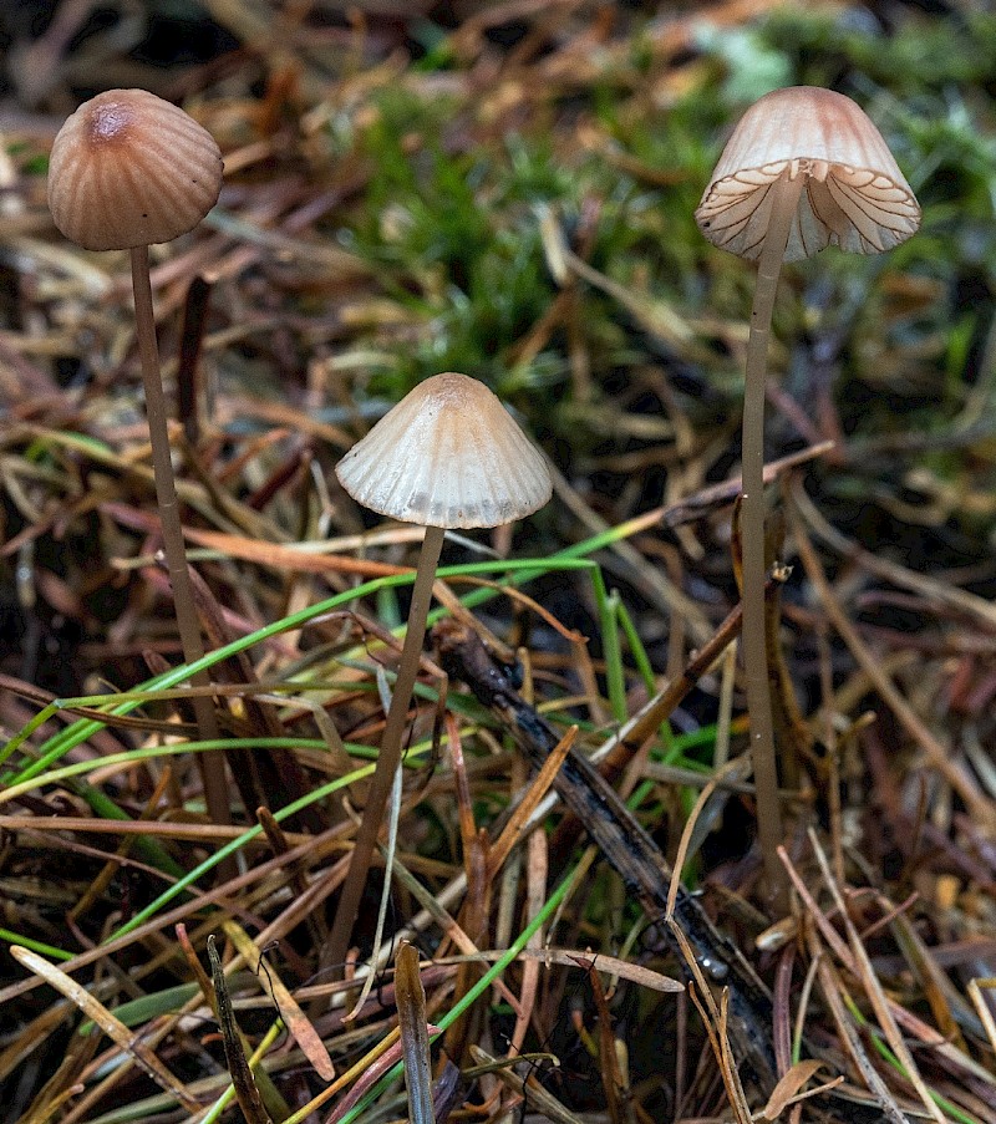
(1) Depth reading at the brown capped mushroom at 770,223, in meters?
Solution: 0.116 meters
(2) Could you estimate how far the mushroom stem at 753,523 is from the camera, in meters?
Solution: 0.119 meters
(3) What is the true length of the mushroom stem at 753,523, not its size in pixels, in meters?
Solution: 0.053 meters
